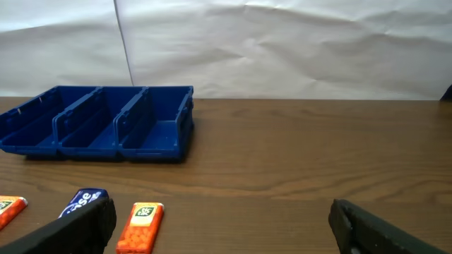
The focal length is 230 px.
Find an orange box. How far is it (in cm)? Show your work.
Pixel: (137, 239)
Edges: (126, 224), (156, 234)
Apparent size = √((156 − 126)² + (234 − 224)²) = 32 px
True size ≈ 3.8 cm
Depth = focal length × true size ÷ apparent size = 230 × 3.8 ÷ 32 = 27.3 cm
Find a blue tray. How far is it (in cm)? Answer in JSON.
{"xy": [79, 122], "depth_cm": 40.3}
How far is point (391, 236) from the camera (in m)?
0.07
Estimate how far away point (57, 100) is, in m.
0.47
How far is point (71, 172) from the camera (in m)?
0.37
